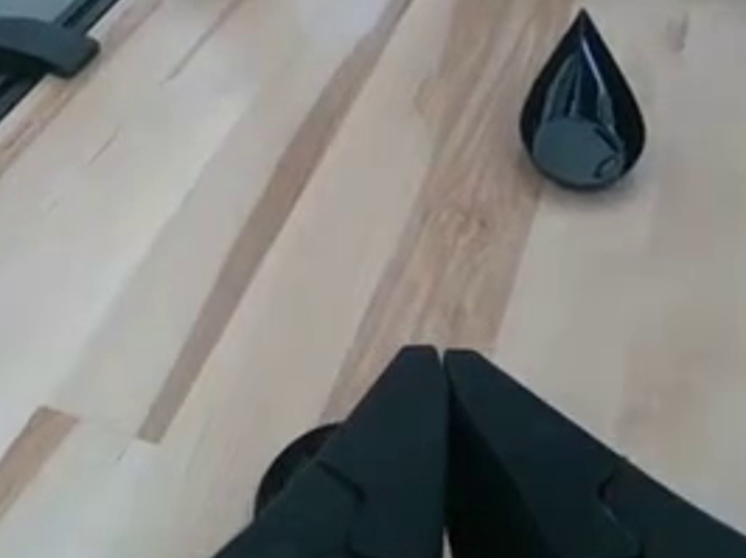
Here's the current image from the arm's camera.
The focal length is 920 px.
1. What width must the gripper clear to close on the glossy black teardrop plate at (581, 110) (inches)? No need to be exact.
Approximately 2 in.
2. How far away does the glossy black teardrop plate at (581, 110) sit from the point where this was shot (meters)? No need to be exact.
Approximately 0.38 m.
